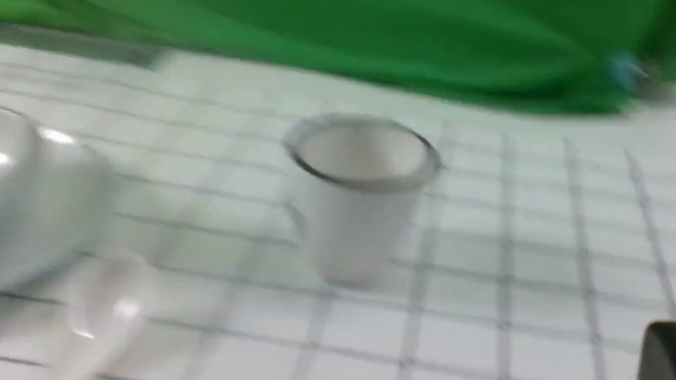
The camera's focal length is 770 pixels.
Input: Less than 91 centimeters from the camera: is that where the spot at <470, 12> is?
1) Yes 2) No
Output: 1
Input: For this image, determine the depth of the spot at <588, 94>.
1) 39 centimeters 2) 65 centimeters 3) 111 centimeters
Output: 2
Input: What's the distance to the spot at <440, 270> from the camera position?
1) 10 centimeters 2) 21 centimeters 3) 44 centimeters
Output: 3
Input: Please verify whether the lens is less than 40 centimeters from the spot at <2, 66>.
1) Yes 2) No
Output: 2
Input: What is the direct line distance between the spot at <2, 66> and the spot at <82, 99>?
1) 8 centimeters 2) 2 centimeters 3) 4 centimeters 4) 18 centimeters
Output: 1
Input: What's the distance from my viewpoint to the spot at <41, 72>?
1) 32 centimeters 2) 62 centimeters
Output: 2
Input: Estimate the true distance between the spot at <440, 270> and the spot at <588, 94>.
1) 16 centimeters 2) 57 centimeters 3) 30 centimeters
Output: 3
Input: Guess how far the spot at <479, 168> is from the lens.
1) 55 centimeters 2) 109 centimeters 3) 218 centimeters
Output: 1
